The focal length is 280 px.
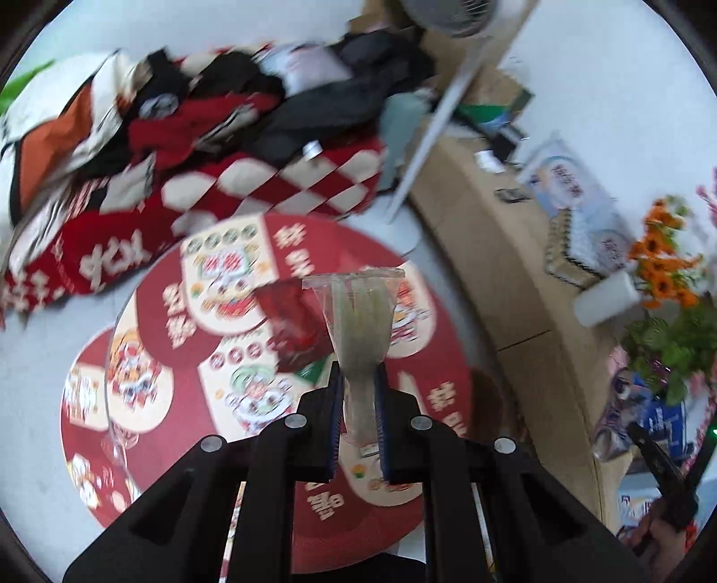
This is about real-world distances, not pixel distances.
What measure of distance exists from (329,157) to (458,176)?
14.65 inches

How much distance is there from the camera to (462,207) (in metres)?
0.721

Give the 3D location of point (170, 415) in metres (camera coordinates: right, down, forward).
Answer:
(-0.258, 0.162, 0.291)

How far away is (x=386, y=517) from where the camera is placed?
1.012ft

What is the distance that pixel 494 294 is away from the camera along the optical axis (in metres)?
0.710

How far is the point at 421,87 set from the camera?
64.9 centimetres

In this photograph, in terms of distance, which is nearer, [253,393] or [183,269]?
[253,393]

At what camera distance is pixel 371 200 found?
976mm

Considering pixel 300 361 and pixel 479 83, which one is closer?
pixel 300 361

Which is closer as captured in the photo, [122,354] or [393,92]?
[122,354]

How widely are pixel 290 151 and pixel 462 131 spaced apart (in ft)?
1.907

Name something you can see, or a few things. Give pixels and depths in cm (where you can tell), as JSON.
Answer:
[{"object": "desk", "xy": [179, 359], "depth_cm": 32.6}, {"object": "clear wrapper", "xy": [356, 323]}]

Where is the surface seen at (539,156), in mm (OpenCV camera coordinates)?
(575, -444, 639)

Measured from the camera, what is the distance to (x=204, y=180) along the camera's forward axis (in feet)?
1.940

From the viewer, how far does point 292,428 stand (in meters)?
0.073

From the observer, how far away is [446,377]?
420 millimetres

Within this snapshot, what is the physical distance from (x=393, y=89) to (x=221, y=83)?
0.525m

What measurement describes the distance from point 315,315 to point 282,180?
0.490 meters
